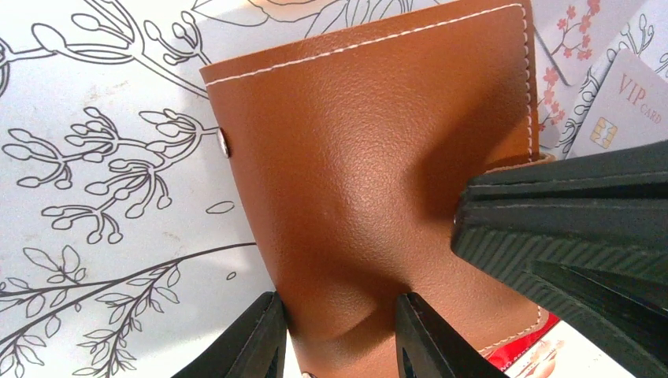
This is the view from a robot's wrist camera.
The z-distance from the camera to the spot at (454, 213) is 0.089 m.
Looking through the camera, the spot at (20, 20) is about 0.064 m away.
Measured from the camera, the spot at (364, 252) is 0.085 m away.
The camera's distance to the spot at (401, 79) comes out to 0.075 m.
